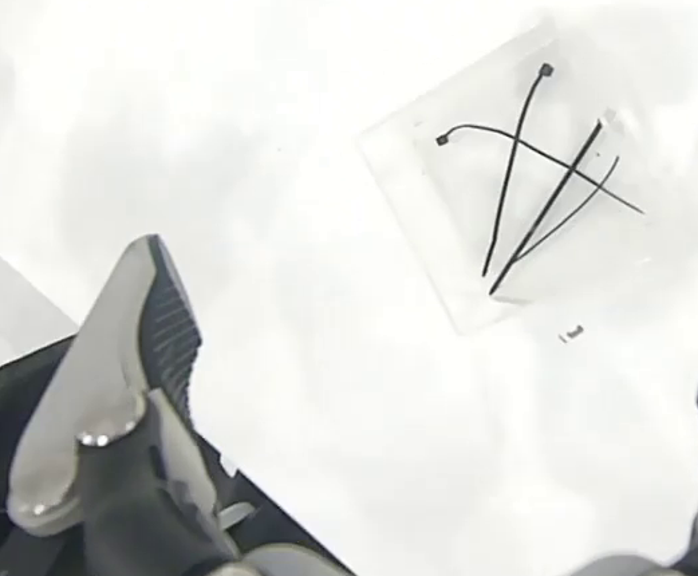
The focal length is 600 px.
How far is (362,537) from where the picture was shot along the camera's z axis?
0.36 meters

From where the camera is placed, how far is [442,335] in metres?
0.29

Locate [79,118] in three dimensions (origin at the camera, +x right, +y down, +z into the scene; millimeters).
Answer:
(-153, -102, 370)

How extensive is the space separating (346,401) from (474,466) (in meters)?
0.08

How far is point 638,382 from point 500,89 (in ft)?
0.46

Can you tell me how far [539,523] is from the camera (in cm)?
30.2

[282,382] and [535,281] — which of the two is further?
[282,382]

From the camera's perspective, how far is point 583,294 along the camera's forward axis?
250 mm

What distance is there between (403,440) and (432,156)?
15.2 centimetres

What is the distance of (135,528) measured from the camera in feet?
0.26

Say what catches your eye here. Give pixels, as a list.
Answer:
- clear square sheet (472, 294)

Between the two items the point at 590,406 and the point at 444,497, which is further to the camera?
the point at 444,497

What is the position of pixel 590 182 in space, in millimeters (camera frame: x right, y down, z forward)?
(101, -44, 231)

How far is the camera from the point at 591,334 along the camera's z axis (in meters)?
0.26

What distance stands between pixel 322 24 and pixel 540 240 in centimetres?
14.2

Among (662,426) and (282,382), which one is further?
(282,382)

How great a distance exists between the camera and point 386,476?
0.34m

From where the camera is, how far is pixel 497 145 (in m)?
0.25
